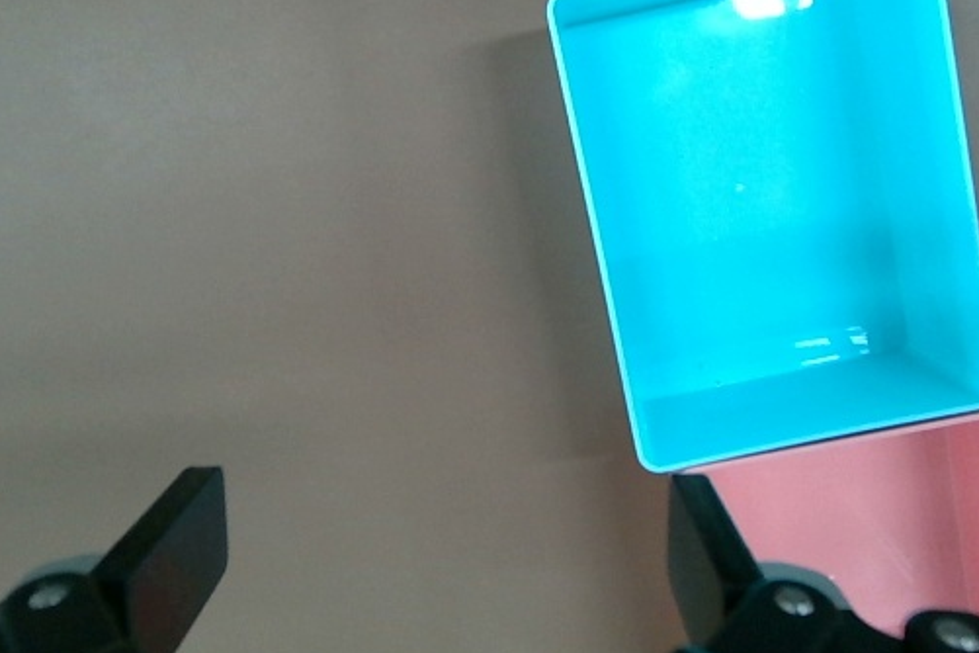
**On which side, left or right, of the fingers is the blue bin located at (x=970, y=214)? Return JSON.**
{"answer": "right"}

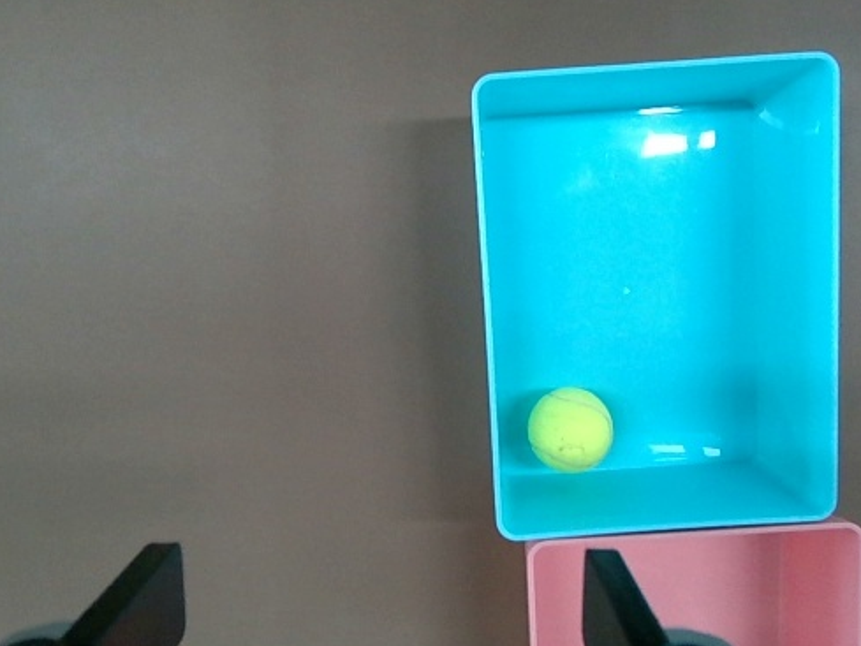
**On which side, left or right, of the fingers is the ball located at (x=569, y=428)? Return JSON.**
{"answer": "right"}

